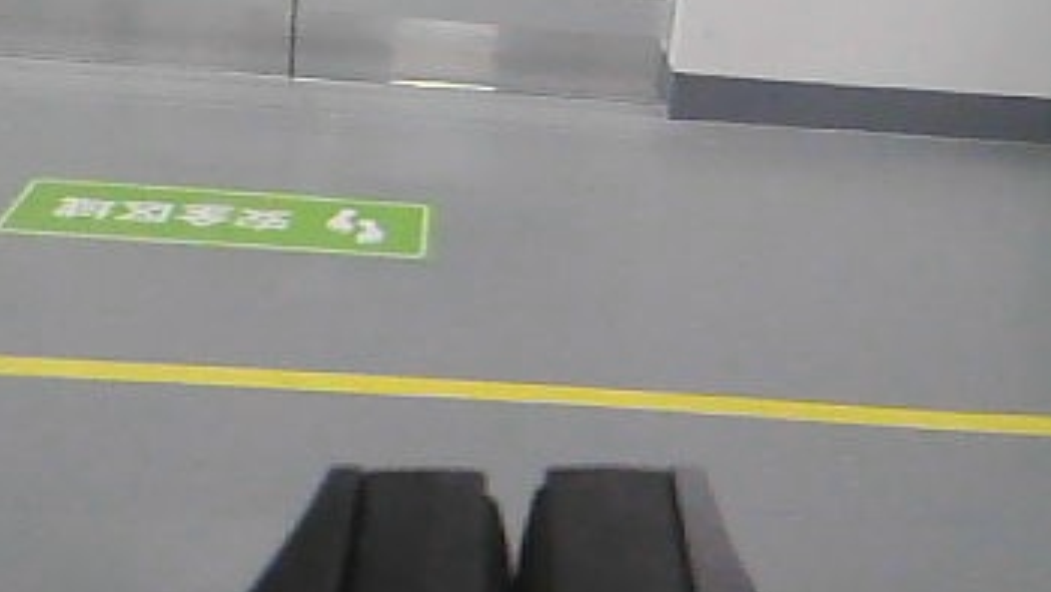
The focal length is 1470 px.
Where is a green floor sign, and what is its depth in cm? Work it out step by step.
Position in the image: (52, 208)
Opposite edges: (14, 204), (428, 230)
Size in pixels = sqrt((428 - 14)^2 + (230 - 204)^2) = 415 px
Physical size ≈ 74.1 cm
Distance from the camera = focal length * physical size / size in pixels = 1470 * 74.1 / 415 = 262.5 cm
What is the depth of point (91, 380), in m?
2.05
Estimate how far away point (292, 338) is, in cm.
222.0
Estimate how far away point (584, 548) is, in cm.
12.8
